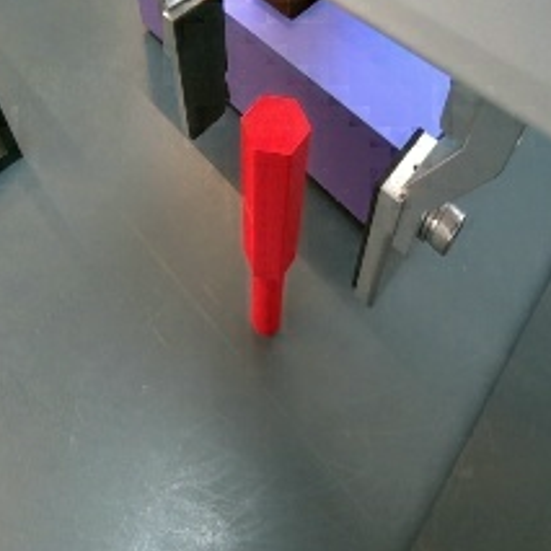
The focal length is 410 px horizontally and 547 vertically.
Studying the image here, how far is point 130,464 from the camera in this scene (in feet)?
0.59

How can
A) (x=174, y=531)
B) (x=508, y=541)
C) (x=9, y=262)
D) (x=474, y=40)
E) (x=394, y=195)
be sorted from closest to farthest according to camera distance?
(x=474, y=40) → (x=394, y=195) → (x=508, y=541) → (x=174, y=531) → (x=9, y=262)

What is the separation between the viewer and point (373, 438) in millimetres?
191

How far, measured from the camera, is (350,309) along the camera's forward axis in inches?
8.59

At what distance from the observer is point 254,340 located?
0.21 m

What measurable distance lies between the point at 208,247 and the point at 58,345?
0.09 metres

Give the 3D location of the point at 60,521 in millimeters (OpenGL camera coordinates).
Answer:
(-92, -79, -168)

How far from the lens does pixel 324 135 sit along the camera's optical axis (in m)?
0.22

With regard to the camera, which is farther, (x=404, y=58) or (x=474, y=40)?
(x=404, y=58)

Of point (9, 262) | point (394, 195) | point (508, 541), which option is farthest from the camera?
point (9, 262)

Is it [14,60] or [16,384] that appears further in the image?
[14,60]

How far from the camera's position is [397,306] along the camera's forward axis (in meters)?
0.22

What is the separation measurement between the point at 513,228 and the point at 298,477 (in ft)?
0.57

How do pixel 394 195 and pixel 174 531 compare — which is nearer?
pixel 394 195

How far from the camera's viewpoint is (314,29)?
0.23m

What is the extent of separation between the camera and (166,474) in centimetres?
17.8

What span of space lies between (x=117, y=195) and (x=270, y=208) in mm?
141

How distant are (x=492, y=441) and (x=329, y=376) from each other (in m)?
0.07

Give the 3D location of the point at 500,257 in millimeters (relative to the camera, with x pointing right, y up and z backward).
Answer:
(130, 8, -238)

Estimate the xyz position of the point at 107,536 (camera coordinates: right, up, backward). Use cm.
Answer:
(-7.1, -8.3, -16.6)

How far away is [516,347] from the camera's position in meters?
0.20

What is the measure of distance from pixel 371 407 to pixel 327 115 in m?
0.11

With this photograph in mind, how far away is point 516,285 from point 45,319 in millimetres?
257
